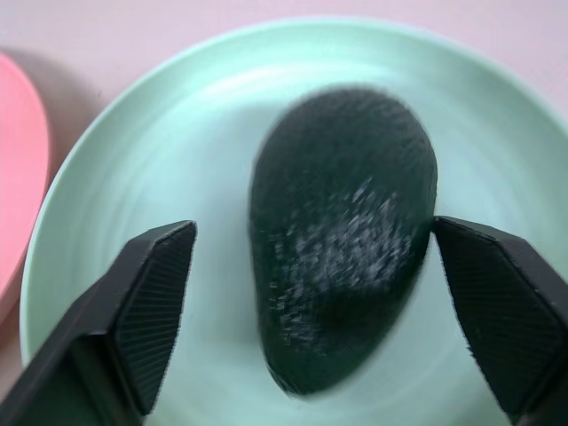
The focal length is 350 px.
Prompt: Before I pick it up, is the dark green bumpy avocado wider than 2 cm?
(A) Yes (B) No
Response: (A)

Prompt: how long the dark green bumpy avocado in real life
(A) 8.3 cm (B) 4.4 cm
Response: (A)

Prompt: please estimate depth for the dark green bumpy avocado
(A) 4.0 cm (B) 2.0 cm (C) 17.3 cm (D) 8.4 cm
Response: (D)

